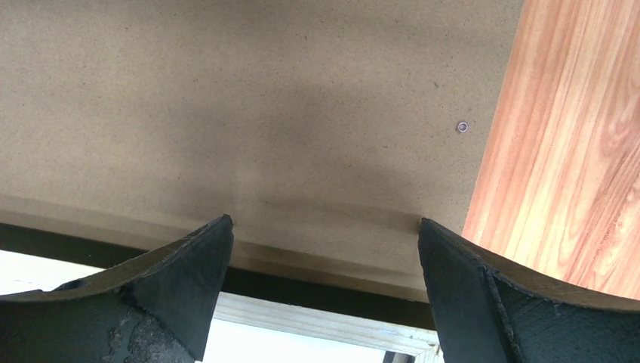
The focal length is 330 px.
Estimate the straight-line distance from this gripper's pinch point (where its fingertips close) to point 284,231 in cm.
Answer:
2.2

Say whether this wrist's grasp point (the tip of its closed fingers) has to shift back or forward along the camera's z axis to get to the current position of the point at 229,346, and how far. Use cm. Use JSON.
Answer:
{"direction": "forward", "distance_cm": 2.8}

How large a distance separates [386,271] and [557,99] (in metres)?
0.108

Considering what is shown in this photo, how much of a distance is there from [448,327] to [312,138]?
0.301 feet

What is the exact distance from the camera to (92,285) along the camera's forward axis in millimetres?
71

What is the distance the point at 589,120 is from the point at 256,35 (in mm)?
148

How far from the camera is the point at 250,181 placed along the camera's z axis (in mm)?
153

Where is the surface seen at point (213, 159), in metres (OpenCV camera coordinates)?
(-0.052, -0.012, 0.151)

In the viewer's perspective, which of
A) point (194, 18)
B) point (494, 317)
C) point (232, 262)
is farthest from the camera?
point (232, 262)

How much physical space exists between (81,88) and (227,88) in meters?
0.068

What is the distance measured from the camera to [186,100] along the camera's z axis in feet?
0.477

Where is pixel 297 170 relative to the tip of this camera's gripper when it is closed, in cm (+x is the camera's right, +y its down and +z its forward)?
(-1.2, -2.4, 0.1)

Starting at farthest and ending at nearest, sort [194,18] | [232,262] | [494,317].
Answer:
[232,262]
[194,18]
[494,317]

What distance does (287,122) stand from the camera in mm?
146

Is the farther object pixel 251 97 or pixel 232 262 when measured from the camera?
pixel 232 262

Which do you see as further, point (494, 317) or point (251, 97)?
point (251, 97)

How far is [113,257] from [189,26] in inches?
4.48

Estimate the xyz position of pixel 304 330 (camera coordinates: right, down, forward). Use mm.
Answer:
(-10, 69, 153)

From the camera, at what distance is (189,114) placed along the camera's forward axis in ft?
0.482

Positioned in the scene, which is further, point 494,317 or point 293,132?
point 293,132

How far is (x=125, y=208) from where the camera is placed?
16.0cm

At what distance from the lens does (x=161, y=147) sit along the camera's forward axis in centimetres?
15.1

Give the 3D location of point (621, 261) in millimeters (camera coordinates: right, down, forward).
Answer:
(143, 37, 156)

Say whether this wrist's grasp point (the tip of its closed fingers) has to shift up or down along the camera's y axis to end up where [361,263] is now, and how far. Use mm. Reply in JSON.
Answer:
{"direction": "down", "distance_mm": 21}

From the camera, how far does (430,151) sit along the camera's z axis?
0.145 meters

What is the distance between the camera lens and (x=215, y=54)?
14.0cm

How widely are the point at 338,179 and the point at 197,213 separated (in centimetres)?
7.1
